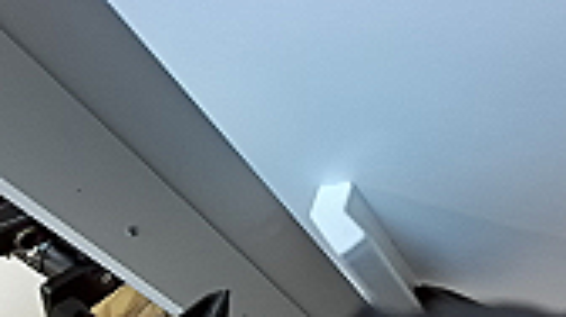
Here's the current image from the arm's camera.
Distance of the point at 79,298 from the lens (cm)? Just the number.
27
